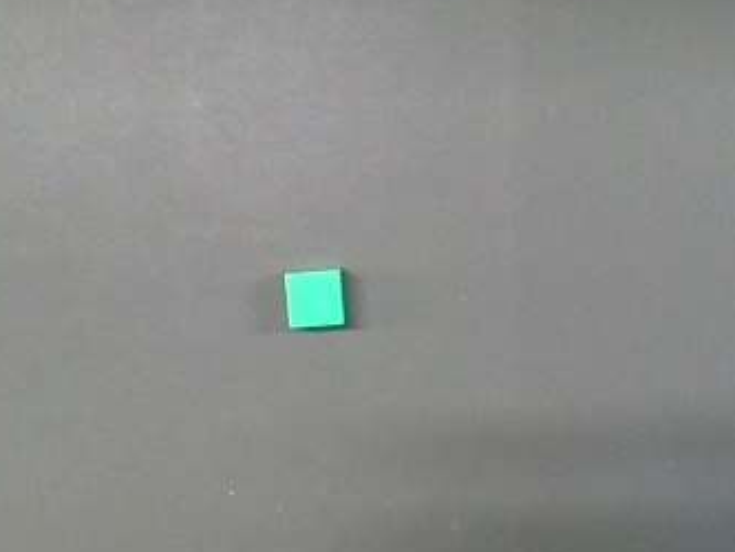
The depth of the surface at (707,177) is 23 inches.
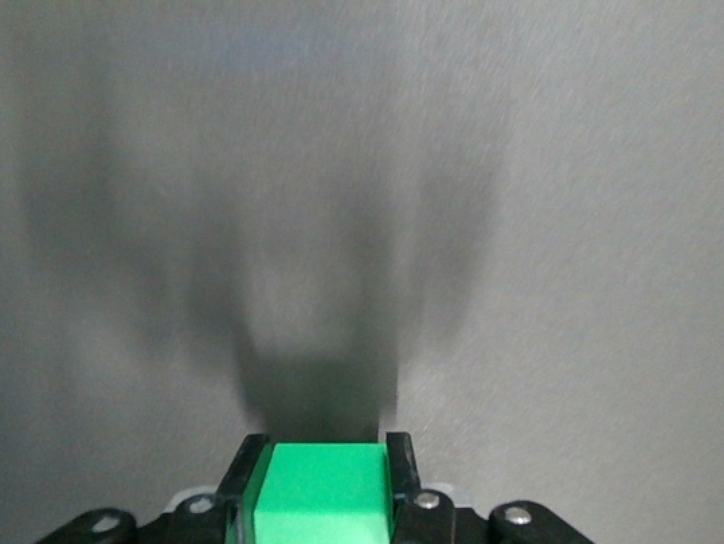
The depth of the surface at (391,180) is 6 inches.
